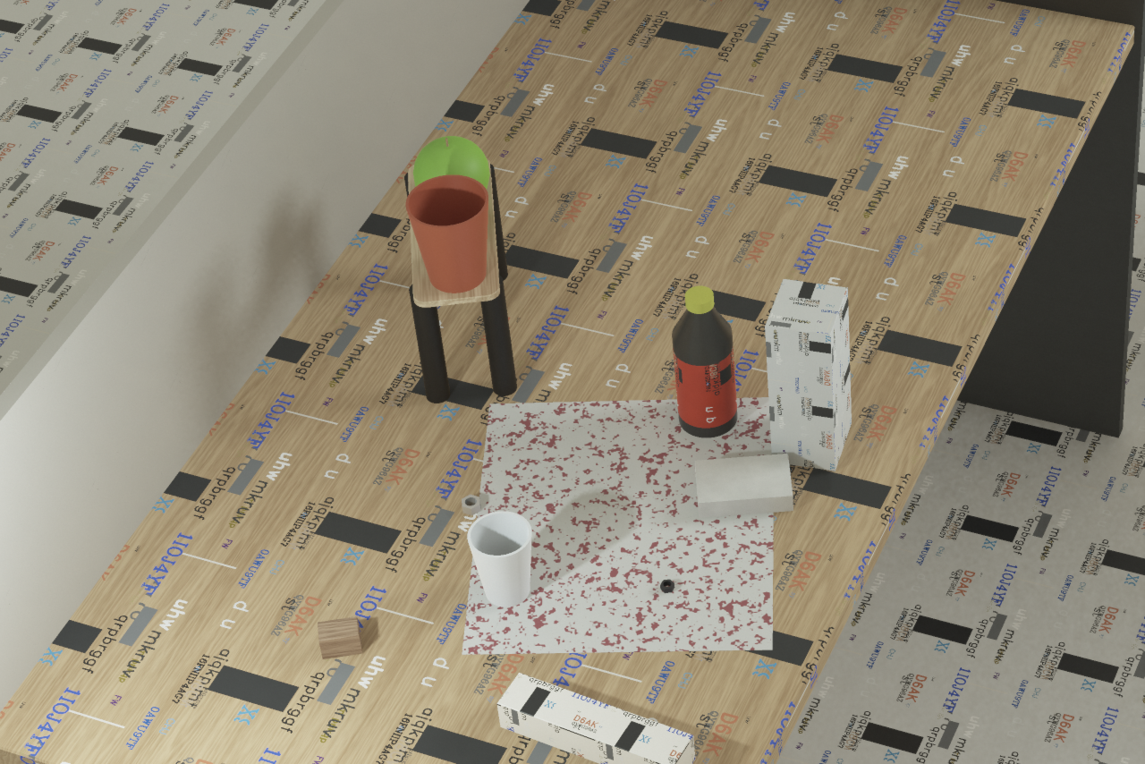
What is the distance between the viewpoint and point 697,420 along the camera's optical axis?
10.360ft

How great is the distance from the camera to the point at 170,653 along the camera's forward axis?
3006mm

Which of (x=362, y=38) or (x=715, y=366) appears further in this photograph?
(x=362, y=38)

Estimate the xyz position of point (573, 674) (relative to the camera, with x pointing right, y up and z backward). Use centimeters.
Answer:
(0.1, -29.3, -293.9)

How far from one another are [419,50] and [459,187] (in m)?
0.446

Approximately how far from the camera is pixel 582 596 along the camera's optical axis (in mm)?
3016

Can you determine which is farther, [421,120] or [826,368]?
[421,120]

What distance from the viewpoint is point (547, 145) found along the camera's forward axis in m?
3.573

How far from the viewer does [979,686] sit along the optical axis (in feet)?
12.510

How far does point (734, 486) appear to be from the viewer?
10.108 feet

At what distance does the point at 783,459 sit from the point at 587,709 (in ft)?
1.322

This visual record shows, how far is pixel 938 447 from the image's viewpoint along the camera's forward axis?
4.143 m

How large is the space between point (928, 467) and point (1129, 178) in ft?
1.768

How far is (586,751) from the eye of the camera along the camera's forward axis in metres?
2.848

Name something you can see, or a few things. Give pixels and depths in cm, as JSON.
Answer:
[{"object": "box", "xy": [809, 373], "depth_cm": 303.1}, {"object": "nut", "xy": [470, 501], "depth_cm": 312.6}]

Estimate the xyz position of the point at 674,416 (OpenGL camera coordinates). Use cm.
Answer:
(11.2, -3.8, -320.2)

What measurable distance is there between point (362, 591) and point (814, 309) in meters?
0.552
